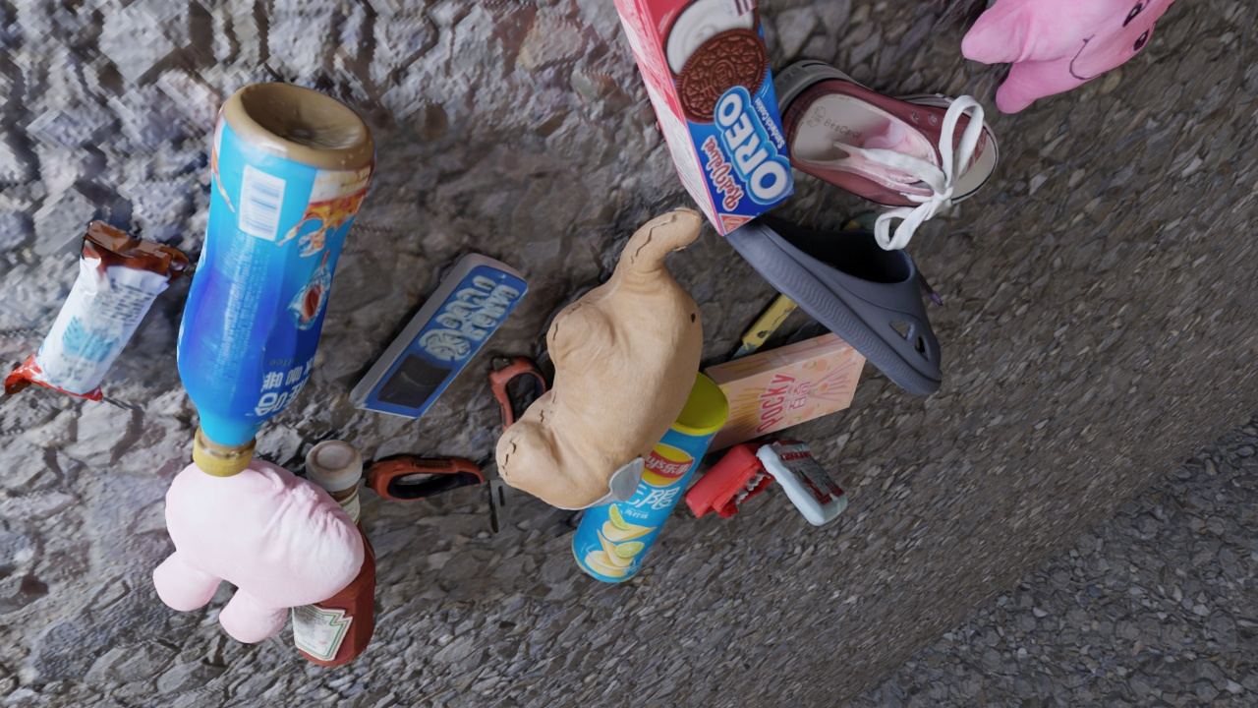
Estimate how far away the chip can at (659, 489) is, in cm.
76.5
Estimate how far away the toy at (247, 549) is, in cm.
55.8
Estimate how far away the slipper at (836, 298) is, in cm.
66.1
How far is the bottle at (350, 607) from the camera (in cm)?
63.0
